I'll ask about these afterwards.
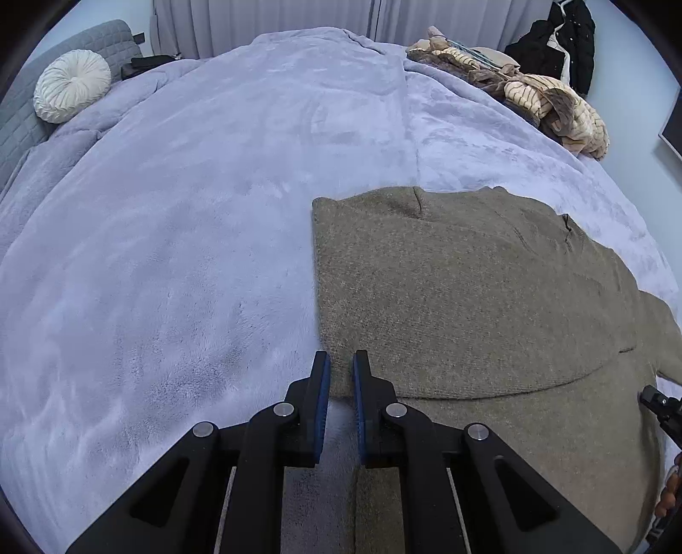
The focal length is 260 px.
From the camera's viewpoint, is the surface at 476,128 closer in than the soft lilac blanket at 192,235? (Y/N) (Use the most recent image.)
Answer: N
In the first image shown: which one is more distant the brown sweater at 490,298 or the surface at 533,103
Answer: the surface at 533,103
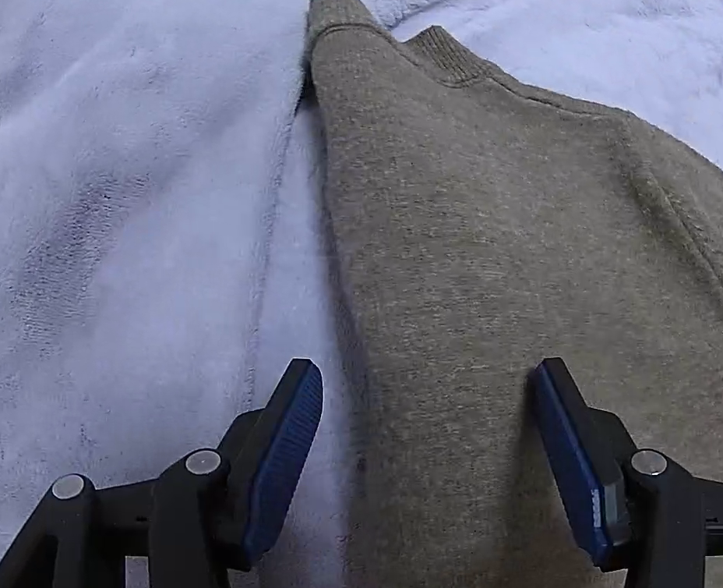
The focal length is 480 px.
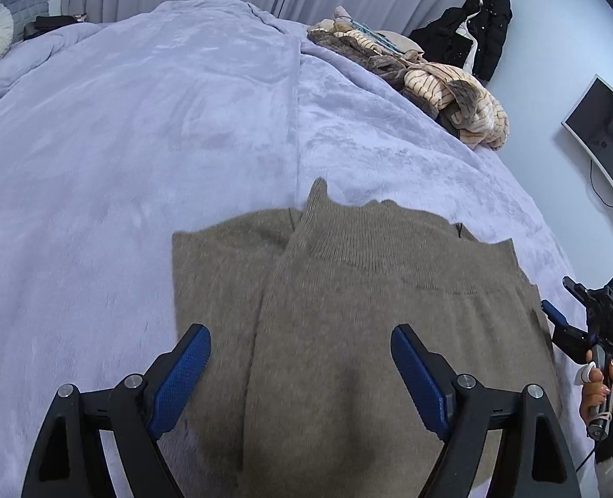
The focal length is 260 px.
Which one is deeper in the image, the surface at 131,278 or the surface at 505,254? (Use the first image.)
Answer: the surface at 505,254
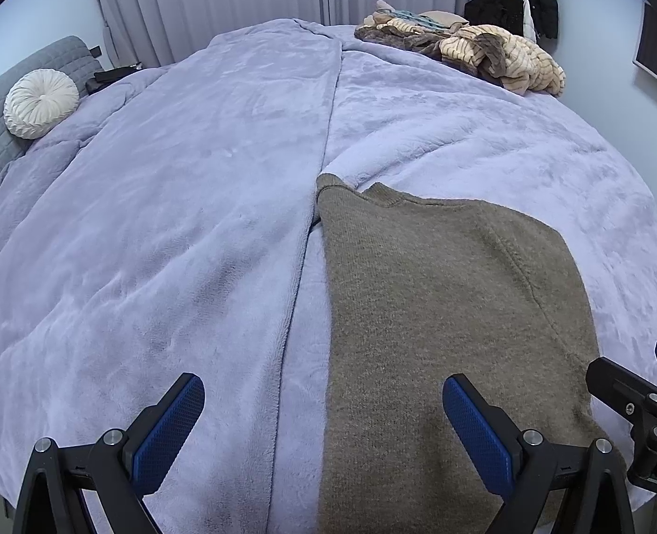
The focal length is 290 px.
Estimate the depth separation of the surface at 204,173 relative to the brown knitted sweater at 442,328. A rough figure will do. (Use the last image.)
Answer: 17 cm
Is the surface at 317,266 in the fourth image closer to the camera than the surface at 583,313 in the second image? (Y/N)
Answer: N
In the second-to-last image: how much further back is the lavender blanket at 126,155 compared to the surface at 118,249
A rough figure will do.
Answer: 3 cm
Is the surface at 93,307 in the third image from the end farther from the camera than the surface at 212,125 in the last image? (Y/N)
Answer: N
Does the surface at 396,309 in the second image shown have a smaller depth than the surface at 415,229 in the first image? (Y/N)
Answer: Y
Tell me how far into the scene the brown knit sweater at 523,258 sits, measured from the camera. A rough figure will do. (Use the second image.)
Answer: 14 cm
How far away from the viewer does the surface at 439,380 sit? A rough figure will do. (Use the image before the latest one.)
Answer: 7 cm
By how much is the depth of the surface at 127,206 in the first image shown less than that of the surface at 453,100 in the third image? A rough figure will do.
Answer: 33 cm
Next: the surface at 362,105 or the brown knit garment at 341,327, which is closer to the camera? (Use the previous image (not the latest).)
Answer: the brown knit garment at 341,327
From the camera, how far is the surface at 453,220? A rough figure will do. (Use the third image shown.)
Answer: 31 cm
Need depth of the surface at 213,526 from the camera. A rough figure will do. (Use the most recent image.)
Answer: 11 cm
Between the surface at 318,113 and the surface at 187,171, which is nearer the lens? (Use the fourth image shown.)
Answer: the surface at 187,171
